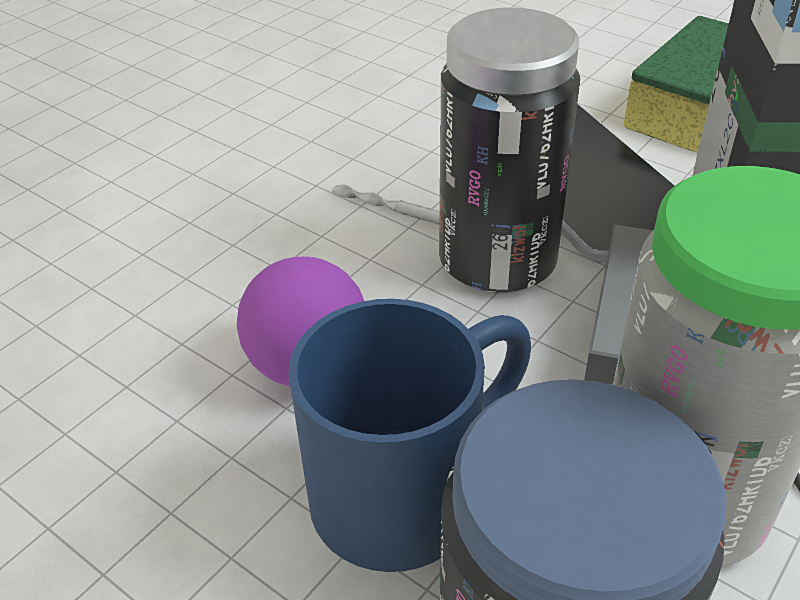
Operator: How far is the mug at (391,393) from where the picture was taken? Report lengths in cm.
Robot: 37.0 centimeters.
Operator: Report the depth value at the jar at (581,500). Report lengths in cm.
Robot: 25.1 centimeters.
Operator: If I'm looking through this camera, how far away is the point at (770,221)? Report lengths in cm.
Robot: 26.8 centimeters.
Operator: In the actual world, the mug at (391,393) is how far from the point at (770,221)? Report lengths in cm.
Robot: 16.6 centimeters.
